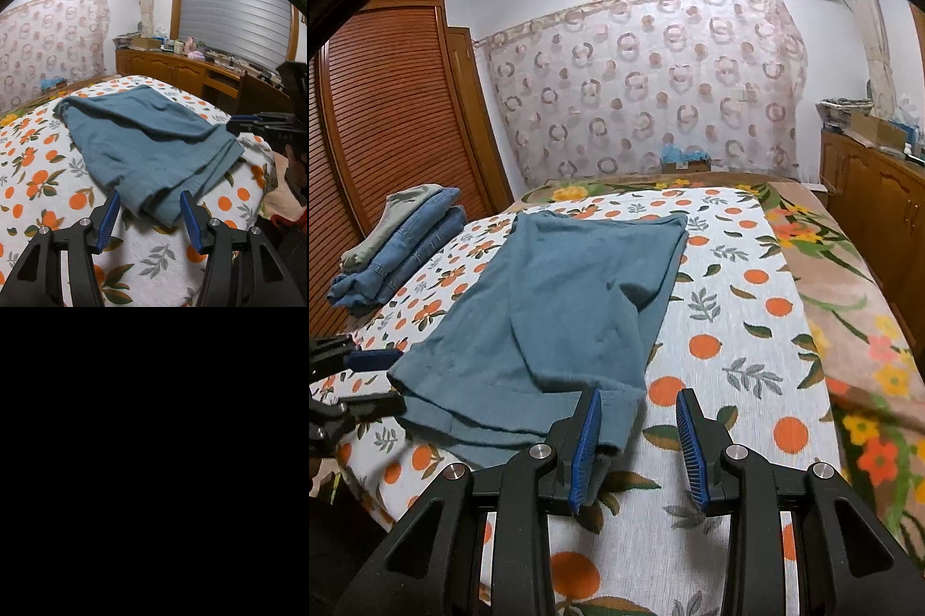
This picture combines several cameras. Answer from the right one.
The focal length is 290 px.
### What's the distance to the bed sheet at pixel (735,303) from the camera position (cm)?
20.7 cm

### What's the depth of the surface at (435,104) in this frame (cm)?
91.9 cm

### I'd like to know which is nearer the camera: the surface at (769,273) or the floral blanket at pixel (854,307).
the surface at (769,273)

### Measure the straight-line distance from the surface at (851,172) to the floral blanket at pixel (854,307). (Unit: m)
1.303 m

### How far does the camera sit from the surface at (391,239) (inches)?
14.6 in

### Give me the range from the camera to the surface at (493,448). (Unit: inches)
6.1 in

